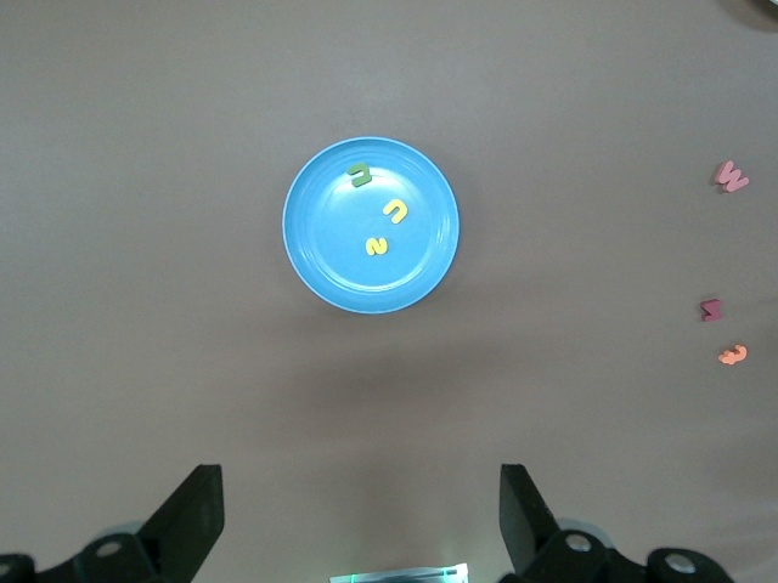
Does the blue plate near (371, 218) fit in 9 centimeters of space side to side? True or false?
false

